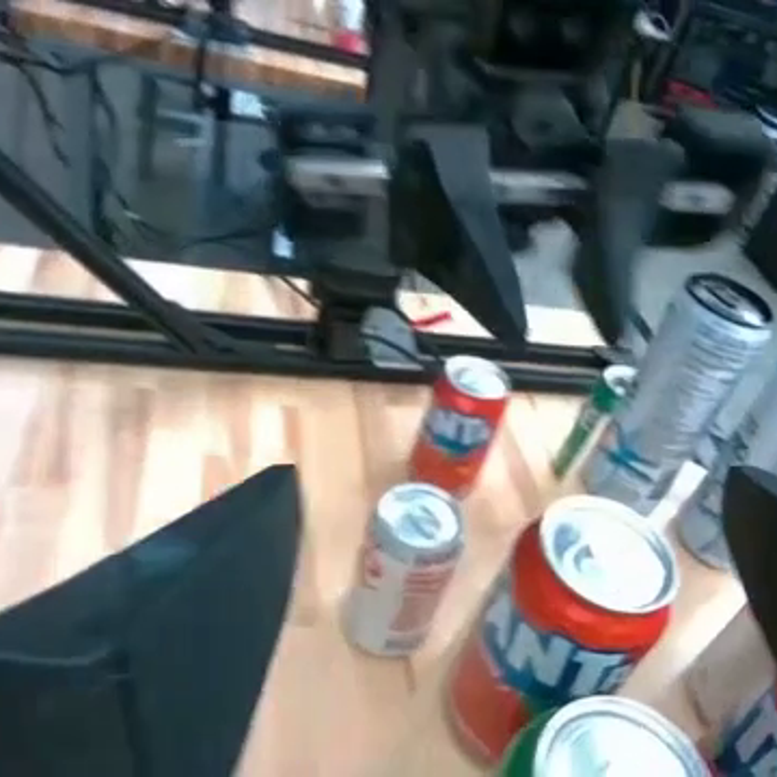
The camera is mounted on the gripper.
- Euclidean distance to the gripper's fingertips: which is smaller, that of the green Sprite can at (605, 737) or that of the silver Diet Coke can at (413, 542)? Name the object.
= green Sprite can
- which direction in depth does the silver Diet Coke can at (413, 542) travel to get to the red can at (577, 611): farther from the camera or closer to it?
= closer
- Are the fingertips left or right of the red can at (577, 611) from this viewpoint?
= left
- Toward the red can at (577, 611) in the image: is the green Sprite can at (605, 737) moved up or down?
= up
